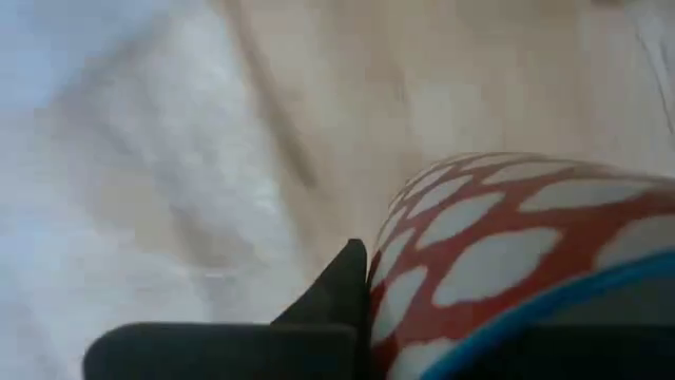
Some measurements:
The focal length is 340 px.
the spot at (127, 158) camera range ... 18.1 centimeters
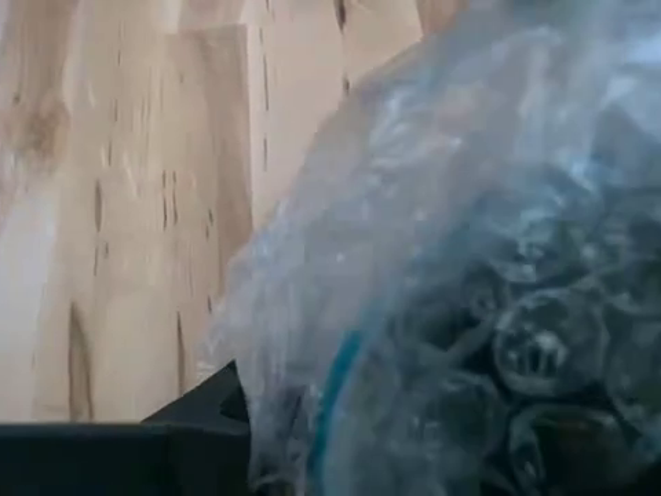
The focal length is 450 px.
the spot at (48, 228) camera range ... 19.9 centimeters
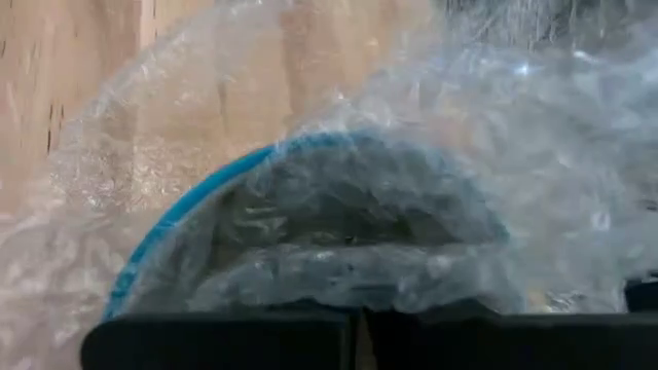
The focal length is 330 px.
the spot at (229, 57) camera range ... 21.7 centimeters
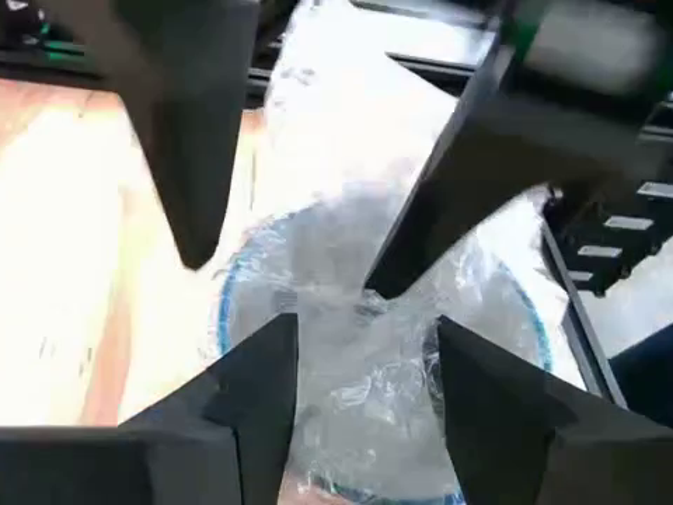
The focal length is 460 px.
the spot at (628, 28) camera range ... 6.4 centimeters
